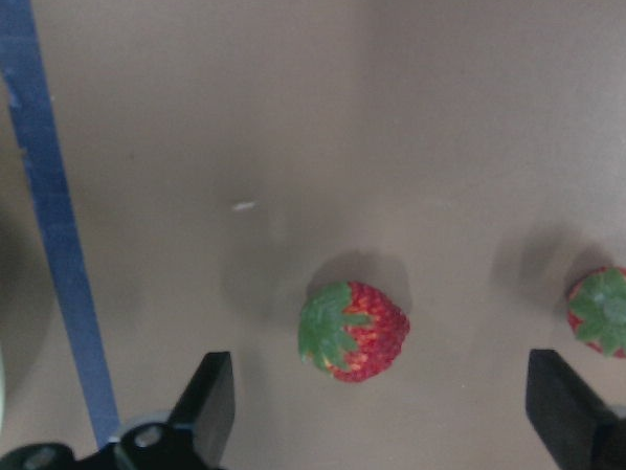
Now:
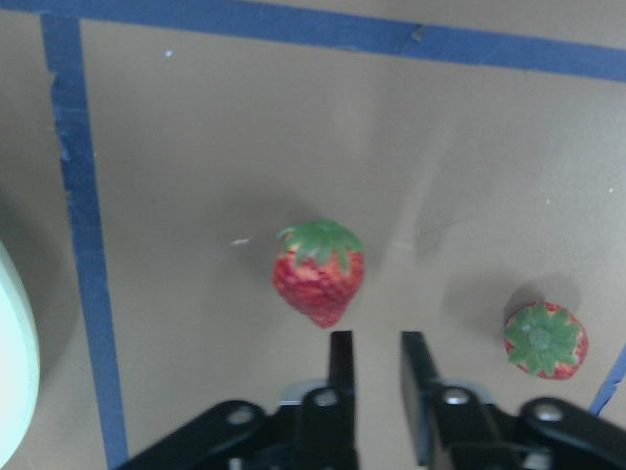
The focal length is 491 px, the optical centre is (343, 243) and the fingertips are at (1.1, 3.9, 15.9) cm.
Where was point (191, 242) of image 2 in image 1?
[183, 209]
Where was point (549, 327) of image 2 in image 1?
out of view
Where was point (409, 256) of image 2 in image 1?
[452, 217]
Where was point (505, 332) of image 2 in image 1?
[569, 304]
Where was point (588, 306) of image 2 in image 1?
out of view
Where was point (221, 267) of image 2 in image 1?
[223, 239]
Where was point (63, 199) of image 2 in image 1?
[18, 159]
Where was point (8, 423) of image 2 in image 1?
out of view
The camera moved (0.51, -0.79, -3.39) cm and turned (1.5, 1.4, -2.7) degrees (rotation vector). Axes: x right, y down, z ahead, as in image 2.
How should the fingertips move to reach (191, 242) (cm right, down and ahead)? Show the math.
In image 1: (183, 209)
Lens distortion: small
Corrected for the turn = (183, 209) rotated by (-1.5, -1.4, 2.7) degrees = (171, 214)
Shift in y = 214 - 242 = -28 px
Pixels from centre = 214 - 243 = -29 px
Depth = (focal length * move down - pixels from centre * move ahead) / shift = (491 * (-0.79) - (-29) * (-3.39)) / (-28) = (-387.89 - 98.31) / (-28) = -486.2 / (-28) = 17.4 cm
Right of the camera = (x - centre x) * depth / focal length = (191 - 343) * 17.4 / 491 = -5.4 cm
Down from the camera = (y - centre y) * depth / focal length = (242 - 243) * 17.4 / 491 = 0.0 cm
From the fingertips = (right, down, depth) - fingertips = (-5.4, 0.0, 17.4) - (1.1, 3.9, 15.9) = (-6.5, -3.9, 1.5) cm
Is that point where the fingertips would close? no
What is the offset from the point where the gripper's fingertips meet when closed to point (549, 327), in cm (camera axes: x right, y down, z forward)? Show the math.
In image 1: out of view, so can't triangulate
Depth: about 18.8 cm
Right of the camera = (x - centre x) * depth / focal length = (549 - 343) * 18.8 / 491 = 7.9 cm
Down from the camera = (y - centre y) * depth / focal length = (327 - 243) * 18.8 / 491 = 3.2 cm
From the fingertips = (right, down, depth) - fingertips = (7.9, 3.2, 18.8) - (1.1, 3.9, 15.9) = (6.8, -0.7, 2.9) cm
Is that point where the fingertips would close? no
